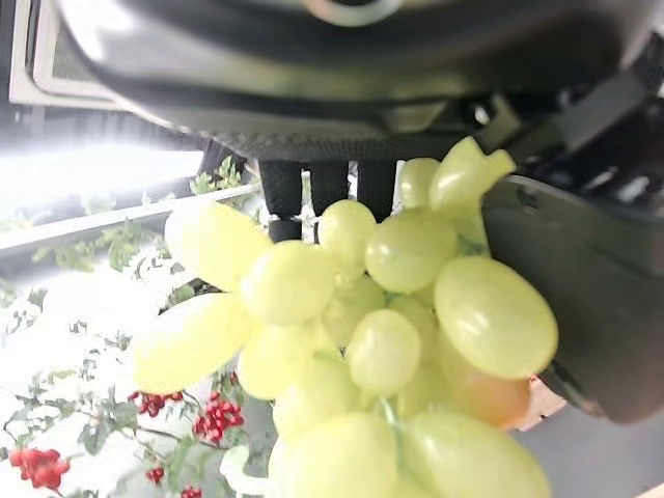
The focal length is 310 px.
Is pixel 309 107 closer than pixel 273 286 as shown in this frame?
Yes

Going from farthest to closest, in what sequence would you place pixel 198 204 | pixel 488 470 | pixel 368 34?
pixel 198 204 > pixel 488 470 > pixel 368 34

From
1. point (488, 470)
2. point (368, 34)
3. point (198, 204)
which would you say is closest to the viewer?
point (368, 34)

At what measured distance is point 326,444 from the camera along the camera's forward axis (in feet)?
0.22

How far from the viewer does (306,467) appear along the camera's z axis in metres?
0.07

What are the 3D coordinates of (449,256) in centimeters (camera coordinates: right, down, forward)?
(2.5, -0.1, 7.7)

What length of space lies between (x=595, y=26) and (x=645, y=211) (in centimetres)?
2.6

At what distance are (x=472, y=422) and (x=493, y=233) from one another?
0.136 ft

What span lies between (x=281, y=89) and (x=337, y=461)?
0.07m

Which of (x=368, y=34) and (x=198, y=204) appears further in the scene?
(x=198, y=204)

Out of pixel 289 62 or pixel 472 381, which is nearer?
pixel 289 62

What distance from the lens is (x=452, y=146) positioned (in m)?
0.07

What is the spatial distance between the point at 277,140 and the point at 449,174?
3.8 cm

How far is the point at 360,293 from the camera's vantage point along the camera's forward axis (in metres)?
0.09

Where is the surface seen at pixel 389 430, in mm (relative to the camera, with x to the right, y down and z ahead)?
(10, 39, 73)

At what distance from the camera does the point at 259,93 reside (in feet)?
0.17

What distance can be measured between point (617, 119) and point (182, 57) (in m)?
0.06

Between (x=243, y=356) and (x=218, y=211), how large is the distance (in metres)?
0.04

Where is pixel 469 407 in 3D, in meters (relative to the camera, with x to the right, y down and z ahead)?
(0.029, 0.036, 0.077)

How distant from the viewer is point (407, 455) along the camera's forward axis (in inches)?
2.82

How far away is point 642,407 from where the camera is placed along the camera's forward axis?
6.1 centimetres

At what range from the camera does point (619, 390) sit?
2.37 inches

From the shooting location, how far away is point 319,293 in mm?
84
